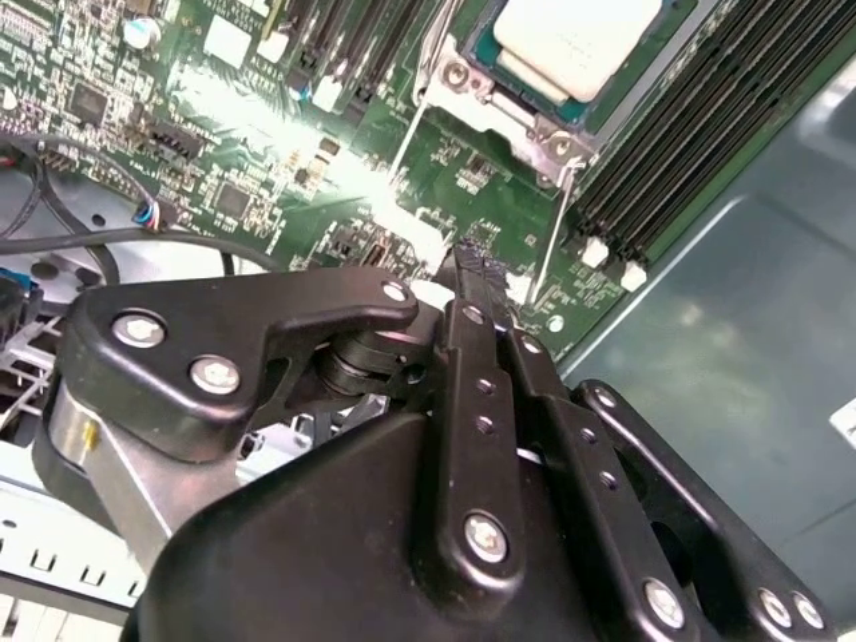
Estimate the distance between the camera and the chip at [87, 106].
about 191 millimeters
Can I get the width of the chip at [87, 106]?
about 12 millimeters
